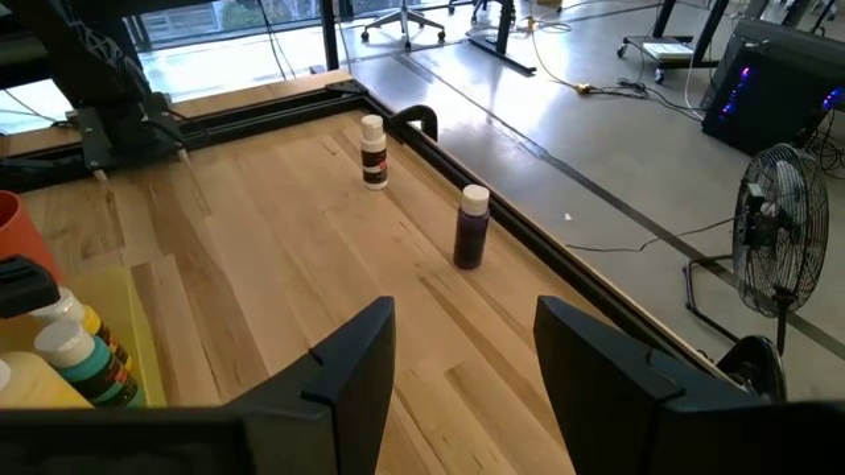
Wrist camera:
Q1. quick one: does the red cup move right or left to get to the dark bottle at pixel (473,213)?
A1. right

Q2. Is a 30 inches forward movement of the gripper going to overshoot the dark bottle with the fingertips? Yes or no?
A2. yes

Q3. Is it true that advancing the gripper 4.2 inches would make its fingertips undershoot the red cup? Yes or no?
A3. yes

